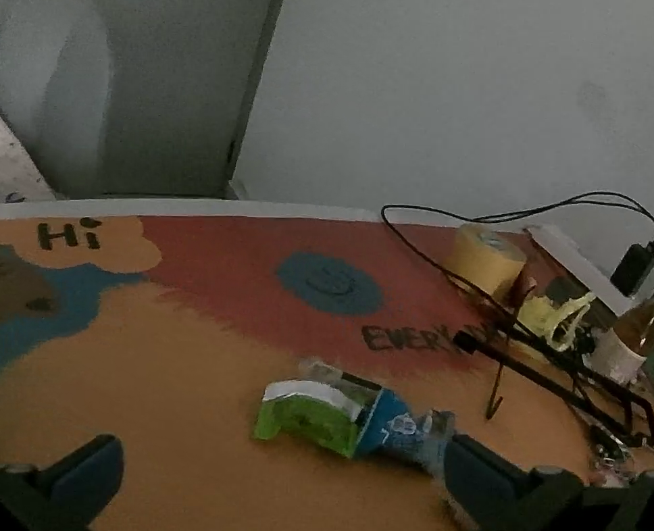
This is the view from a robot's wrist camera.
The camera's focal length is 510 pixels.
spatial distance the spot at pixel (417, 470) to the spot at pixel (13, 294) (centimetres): 29.0
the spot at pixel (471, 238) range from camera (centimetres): 50.6
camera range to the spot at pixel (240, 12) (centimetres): 171.8
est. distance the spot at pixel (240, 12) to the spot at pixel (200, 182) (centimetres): 74.2
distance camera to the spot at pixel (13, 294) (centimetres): 29.4
